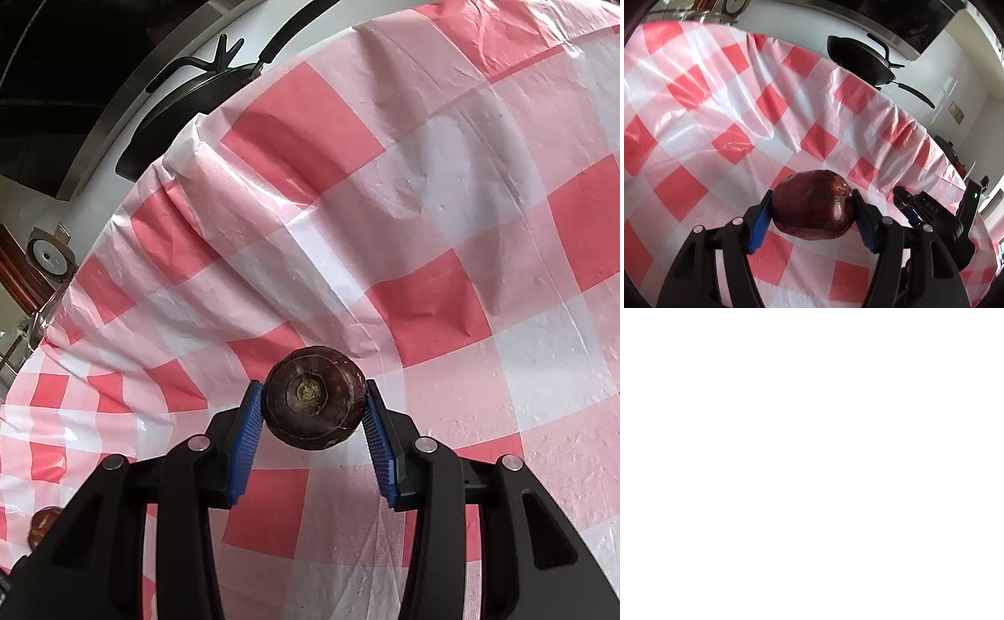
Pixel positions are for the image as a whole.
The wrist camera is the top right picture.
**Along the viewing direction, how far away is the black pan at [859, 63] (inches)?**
about 16.0 in

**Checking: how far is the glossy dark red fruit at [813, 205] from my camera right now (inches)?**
about 3.4 in

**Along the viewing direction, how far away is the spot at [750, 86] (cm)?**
about 20.7 cm

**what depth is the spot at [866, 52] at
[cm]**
about 34.8 cm

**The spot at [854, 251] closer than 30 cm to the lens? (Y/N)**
Y

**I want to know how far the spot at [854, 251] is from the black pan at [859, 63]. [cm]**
about 51.2 cm

